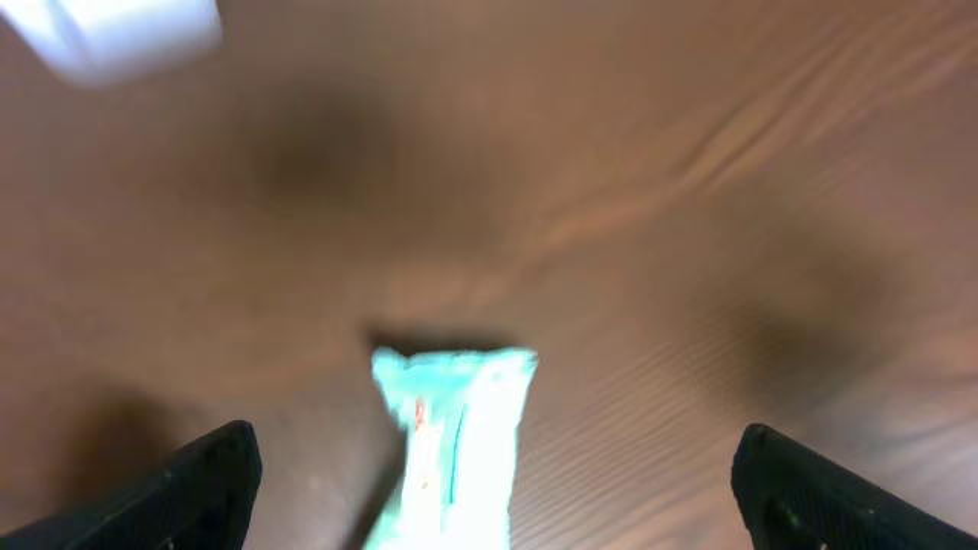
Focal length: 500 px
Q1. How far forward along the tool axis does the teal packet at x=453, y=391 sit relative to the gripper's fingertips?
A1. 11.5 cm.

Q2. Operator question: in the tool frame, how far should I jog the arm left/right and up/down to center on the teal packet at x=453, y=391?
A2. It's 1.8 cm to the left and 8.0 cm down.

